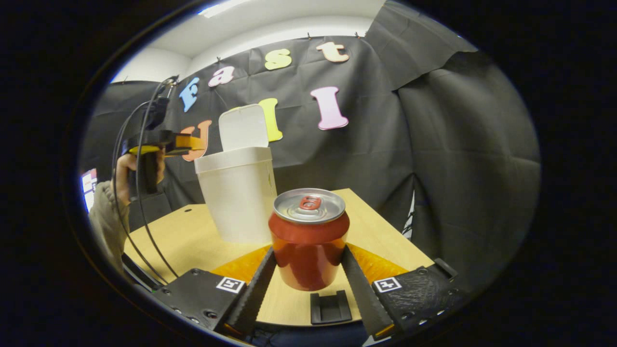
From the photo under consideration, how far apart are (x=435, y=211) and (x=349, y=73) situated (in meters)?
1.008

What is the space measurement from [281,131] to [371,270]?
847 millimetres

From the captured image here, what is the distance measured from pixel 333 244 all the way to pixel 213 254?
16.28 inches

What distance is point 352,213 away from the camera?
510mm

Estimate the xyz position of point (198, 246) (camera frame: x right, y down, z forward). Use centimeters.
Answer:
(-36.3, 25.2, 35.2)

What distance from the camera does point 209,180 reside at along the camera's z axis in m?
0.348

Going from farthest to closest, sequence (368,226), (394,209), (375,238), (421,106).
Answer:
(394,209)
(421,106)
(368,226)
(375,238)

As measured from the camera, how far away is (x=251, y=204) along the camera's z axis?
36.6 centimetres

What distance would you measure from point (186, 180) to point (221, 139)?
686 millimetres

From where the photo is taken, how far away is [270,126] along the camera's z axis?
0.813 m

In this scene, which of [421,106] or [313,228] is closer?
[313,228]

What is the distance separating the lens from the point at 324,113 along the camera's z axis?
764 mm

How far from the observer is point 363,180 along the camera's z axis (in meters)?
0.822

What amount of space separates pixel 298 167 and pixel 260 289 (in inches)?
30.36

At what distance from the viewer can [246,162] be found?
344 millimetres

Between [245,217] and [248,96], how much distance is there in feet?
2.839

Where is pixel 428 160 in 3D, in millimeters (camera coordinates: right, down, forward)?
(579, -97, 586)

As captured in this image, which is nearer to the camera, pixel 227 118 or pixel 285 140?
pixel 227 118

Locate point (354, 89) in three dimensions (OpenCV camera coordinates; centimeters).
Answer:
(25.1, -58.2, 72.6)

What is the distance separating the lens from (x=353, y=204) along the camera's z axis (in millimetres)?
593

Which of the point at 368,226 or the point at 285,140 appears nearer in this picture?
the point at 368,226

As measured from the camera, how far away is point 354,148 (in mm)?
800

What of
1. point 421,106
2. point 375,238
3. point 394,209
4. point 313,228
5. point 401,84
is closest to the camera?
point 313,228
